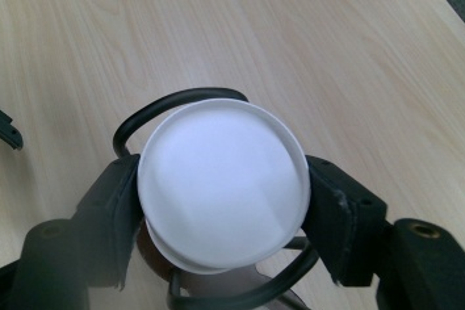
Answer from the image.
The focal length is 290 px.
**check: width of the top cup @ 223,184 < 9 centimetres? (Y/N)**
Y

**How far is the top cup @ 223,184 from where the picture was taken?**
about 8.5 centimetres

